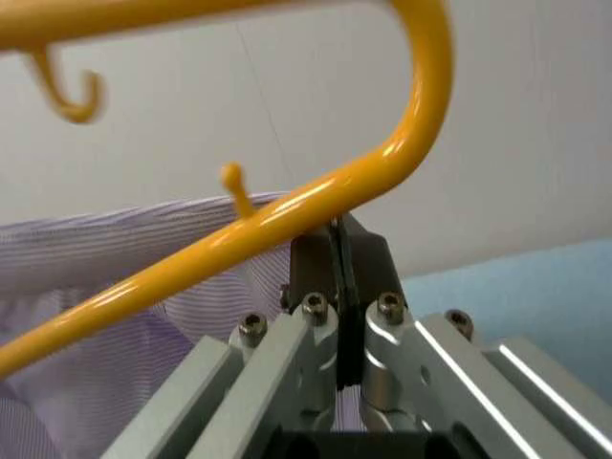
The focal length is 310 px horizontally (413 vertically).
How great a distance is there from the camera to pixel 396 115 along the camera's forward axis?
492mm

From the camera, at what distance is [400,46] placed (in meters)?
0.458

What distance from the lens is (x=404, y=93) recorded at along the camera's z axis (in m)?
0.476
